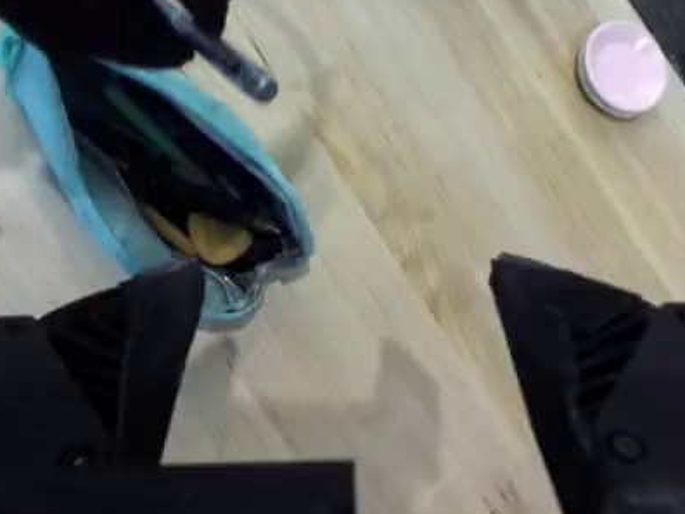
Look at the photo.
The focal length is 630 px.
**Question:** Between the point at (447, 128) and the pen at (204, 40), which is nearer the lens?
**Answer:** The pen at (204, 40) is closest.

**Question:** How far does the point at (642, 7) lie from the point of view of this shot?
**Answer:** That's 1.617m.

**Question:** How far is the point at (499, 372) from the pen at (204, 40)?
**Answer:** Around 0.333m, point to point.

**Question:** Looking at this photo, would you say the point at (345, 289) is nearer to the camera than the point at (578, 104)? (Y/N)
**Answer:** Y

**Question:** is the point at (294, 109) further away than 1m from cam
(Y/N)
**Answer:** N

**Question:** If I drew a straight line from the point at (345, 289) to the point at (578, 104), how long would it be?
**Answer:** The distance is about 0.254m.

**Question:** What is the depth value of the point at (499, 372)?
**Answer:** Roughly 0.470m from the viewpoint.

